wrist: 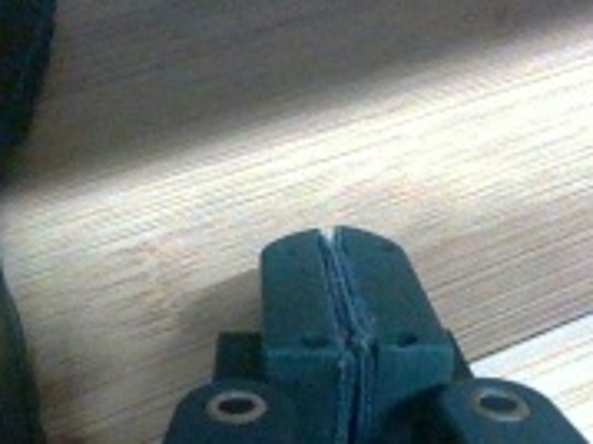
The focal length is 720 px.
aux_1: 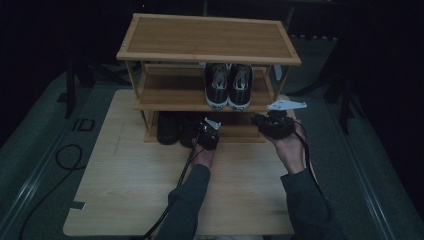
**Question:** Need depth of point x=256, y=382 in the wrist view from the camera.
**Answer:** 75 mm

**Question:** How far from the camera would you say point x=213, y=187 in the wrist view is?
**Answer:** 132 mm

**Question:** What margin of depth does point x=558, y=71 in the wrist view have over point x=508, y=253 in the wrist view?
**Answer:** 27 mm

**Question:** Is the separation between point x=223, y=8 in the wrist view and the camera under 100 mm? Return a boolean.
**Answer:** false

